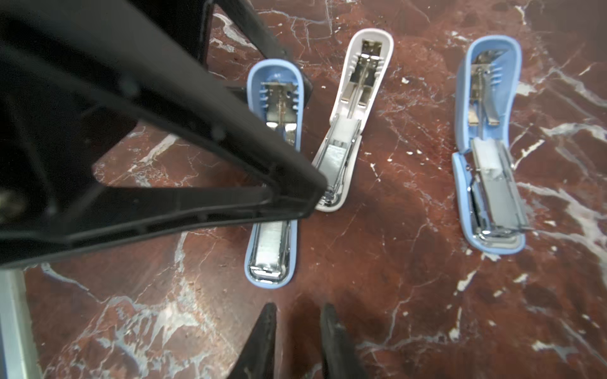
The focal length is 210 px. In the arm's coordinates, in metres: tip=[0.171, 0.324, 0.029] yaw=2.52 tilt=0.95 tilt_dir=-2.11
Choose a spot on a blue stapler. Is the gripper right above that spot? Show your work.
Blue stapler: pixel (272, 242)
Spot straight below the gripper: (297, 312)
Offset right in the picture ≈ -0.011 m
Offset up in the picture ≈ 0.031 m
Picture right, in the arm's axes = (cos(yaw), sin(yaw)) = (cos(2.52), sin(2.52)) = (-0.813, 0.582)
Picture up, in the arm's axes = (-sin(yaw), cos(yaw)) = (-0.582, -0.813)
Move = offset right × picture right + offset up × picture up = -0.011 × (-0.813, 0.582) + 0.031 × (-0.582, -0.813) = (-0.009, -0.032) m
Target = tip + move = (0.171, 0.324) + (-0.009, -0.032) = (0.162, 0.292) m
Length of the move = √((-0.009)² + (-0.032)²) = 0.033 m
Lined up (within 0.02 m)? 0.033 ≥ 0.02, so no
